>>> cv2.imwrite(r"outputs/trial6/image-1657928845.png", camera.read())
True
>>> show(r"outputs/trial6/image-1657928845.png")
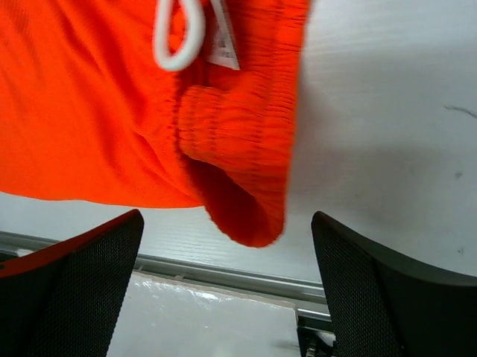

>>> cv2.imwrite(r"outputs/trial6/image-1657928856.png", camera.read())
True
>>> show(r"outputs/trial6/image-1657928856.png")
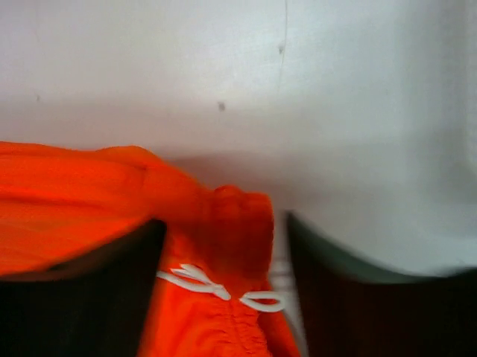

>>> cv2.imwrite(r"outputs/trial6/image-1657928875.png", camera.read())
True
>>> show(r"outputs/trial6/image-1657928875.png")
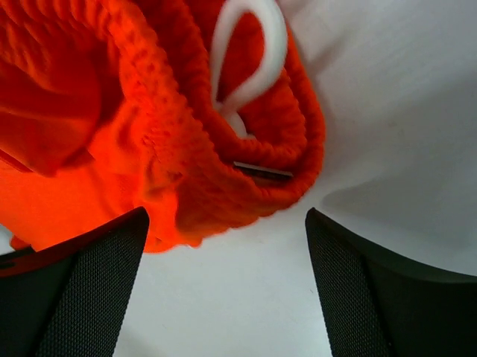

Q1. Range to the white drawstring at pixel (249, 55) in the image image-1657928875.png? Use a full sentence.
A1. The white drawstring at pixel (249, 55) in the image image-1657928875.png sits 0.120 m from the camera.

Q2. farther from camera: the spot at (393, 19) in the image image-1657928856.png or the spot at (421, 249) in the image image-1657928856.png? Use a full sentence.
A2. Ranking the spot at (393, 19) in the image image-1657928856.png and the spot at (421, 249) in the image image-1657928856.png by depth, the farther comes out as the spot at (421, 249) in the image image-1657928856.png.

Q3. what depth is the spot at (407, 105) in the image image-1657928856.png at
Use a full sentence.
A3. The distance between the lens and the spot at (407, 105) in the image image-1657928856.png is 0.247 m.

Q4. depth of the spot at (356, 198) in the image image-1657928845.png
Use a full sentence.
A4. Seen from the camera, the spot at (356, 198) in the image image-1657928845.png lies at a depth of 0.185 m.

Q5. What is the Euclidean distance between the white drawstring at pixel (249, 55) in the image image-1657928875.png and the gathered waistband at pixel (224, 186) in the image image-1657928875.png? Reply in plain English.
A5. Straight-line distance, the white drawstring at pixel (249, 55) in the image image-1657928875.png to the gathered waistband at pixel (224, 186) in the image image-1657928875.png: 0.055 m.

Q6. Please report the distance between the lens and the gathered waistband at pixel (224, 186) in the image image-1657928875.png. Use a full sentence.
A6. From where the picture was taken, the gathered waistband at pixel (224, 186) in the image image-1657928875.png is about 0.113 m away.

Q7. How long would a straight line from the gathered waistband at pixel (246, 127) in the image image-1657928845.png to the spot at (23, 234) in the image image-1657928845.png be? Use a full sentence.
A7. The distance separating the gathered waistband at pixel (246, 127) in the image image-1657928845.png and the spot at (23, 234) in the image image-1657928845.png is roughly 0.393 m.

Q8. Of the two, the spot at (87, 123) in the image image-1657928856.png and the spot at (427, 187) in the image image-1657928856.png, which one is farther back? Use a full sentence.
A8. Of the spot at (87, 123) in the image image-1657928856.png and the spot at (427, 187) in the image image-1657928856.png, the more remote from the camera is the spot at (87, 123) in the image image-1657928856.png.

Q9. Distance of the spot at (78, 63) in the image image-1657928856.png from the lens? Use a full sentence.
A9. The distance between the lens and the spot at (78, 63) in the image image-1657928856.png is 0.296 m.

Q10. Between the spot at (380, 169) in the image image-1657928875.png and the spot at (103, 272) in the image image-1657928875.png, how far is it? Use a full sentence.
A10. The spot at (380, 169) in the image image-1657928875.png lies at a distance from the spot at (103, 272) in the image image-1657928875.png of about 0.122 m.

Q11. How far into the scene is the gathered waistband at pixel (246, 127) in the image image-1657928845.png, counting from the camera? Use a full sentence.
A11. The depth of the gathered waistband at pixel (246, 127) in the image image-1657928845.png is 0.160 m.

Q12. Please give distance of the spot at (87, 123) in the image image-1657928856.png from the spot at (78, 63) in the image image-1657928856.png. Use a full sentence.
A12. The distance from the spot at (87, 123) in the image image-1657928856.png to the spot at (78, 63) in the image image-1657928856.png is 0.060 m.

